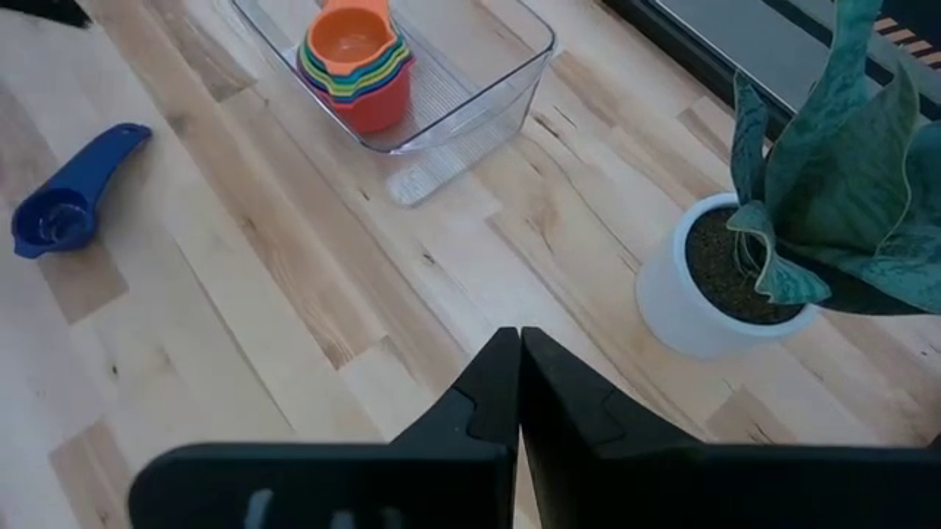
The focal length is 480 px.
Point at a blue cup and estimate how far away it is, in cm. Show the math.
Position in the image: (66, 196)
Endpoints: (19, 255), (150, 137)
Apparent span = sqrt((150 - 19)**2 + (255 - 137)**2) = 176 px
Real span ~ 13.0 cm
Depth = focal length * real span / apparent span = 480 * 13.0 / 176 = 35.5 cm
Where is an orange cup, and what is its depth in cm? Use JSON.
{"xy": [350, 37], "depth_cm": 35.7}
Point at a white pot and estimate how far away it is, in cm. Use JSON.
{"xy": [703, 301], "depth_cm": 28.2}
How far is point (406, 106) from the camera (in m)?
0.410
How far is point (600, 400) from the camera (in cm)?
7.0
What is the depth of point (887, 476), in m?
0.033
